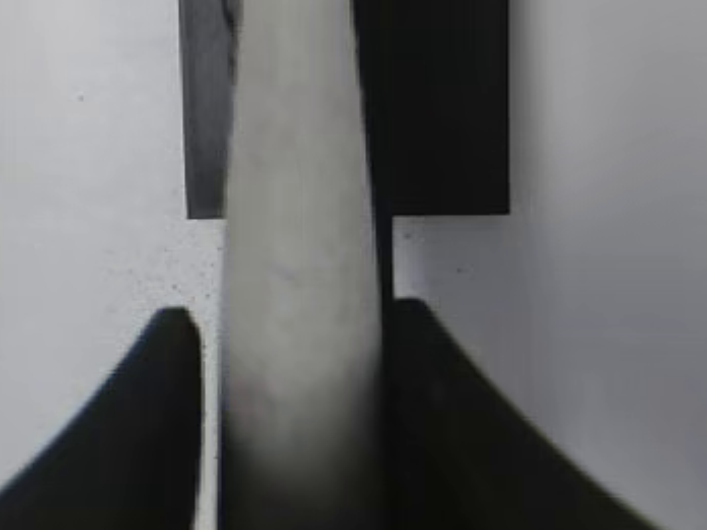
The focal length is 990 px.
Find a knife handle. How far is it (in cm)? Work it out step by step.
Position in the image: (299, 234)
Edge pixels: (222, 283), (378, 283)
Apparent size = 378 - 222 = 156 px
Real size ≈ 1.6 cm
Depth = focal length × real size / apparent size = 990 × 1.6 / 156 = 10.2 cm
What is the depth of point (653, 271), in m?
0.241
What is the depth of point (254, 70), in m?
0.106
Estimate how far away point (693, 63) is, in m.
0.233
